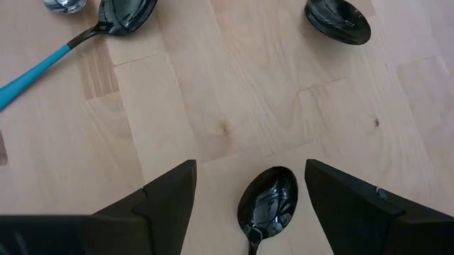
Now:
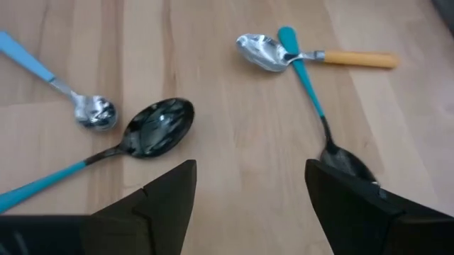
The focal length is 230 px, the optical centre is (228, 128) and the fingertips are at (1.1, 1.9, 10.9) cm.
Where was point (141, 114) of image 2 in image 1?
out of view
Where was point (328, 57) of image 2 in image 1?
out of view
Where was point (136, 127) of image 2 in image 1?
[107, 0]
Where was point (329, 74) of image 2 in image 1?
out of view
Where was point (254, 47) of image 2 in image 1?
out of view
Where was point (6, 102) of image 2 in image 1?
out of view
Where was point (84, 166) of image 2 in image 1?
[69, 49]
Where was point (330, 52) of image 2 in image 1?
out of view
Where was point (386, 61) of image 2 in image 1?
out of view
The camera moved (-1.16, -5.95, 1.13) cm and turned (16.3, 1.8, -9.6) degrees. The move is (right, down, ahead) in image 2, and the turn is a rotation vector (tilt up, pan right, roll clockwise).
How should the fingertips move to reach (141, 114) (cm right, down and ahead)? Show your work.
Same point in image 1: out of view, so can't triangulate
Estimated depth ≈ 18.4 cm
Right of the camera = (x − centre x) × depth ÷ focal length = (141 − 228) × 18.4 ÷ 230 = -7.0 cm
Down from the camera = (y − centre y) × depth ÷ focal length = (114 − 128) × 18.4 ÷ 230 = -1.1 cm
From the fingertips = (right, down, depth) − fingertips = (-7.0, -1.1, 18.4) − (1.1, 1.9, 10.9) = (-8.1, -3.0, 7.5) cm
Between the fingers? no
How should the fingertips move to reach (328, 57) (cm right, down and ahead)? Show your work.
Same point in image 1: out of view, so can't triangulate
Estimated depth ≈ 24.0 cm
Right of the camera ≈ 10.6 cm
Down from the camera ≈ -7.4 cm
From the fingertips = (right, down, depth) − fingertips = (10.6, -7.4, 24.0) − (1.1, 1.9, 10.9) = (9.5, -9.3, 13.1) cm
Between the fingers? no
